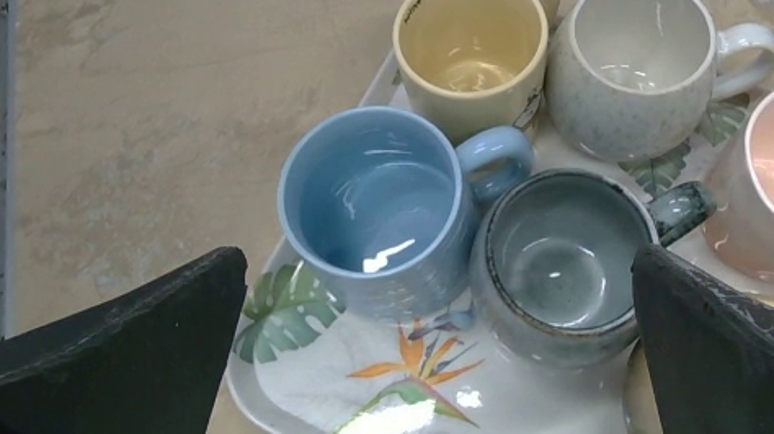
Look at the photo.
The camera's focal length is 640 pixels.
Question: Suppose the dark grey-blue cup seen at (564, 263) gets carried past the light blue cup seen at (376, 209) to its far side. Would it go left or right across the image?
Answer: left

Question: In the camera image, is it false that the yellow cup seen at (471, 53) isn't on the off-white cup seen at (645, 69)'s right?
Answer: no

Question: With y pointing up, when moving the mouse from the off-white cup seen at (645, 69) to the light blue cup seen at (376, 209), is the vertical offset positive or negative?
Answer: negative

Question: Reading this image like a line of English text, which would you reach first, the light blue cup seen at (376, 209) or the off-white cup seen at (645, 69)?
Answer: the light blue cup

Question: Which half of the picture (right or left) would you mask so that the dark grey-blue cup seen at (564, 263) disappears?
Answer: right

